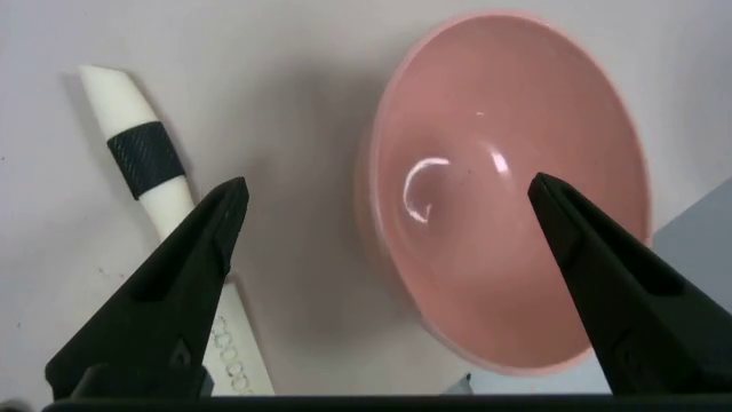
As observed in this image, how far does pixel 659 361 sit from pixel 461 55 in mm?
149

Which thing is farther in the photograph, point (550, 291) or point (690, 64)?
point (690, 64)

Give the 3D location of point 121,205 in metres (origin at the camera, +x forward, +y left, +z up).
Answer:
(0.170, 0.112, 0.003)

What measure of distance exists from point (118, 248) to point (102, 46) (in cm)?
9.5

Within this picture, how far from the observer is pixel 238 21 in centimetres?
19.6

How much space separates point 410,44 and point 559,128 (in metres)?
0.103

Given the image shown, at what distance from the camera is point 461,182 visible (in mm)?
224

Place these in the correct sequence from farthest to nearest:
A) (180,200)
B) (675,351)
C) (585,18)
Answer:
(585,18), (180,200), (675,351)

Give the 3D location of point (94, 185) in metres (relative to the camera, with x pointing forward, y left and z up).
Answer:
(0.168, 0.122, 0.011)

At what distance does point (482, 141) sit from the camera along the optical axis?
21.5 centimetres

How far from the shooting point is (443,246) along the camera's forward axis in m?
0.221

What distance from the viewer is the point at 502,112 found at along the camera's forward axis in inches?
7.96

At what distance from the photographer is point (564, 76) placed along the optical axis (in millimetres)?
180

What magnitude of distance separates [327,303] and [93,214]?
0.388 ft

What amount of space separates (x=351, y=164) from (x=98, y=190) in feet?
0.403

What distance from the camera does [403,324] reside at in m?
0.214

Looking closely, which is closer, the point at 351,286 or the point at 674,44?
the point at 351,286

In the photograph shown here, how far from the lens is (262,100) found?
0.647ft

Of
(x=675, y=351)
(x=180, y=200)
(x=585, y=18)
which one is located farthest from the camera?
(x=585, y=18)

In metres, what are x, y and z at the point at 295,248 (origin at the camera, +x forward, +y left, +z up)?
(0.197, 0.036, -0.020)

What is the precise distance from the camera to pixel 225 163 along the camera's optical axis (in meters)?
0.188

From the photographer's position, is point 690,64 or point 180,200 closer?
point 180,200

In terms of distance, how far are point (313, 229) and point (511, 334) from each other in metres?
0.111
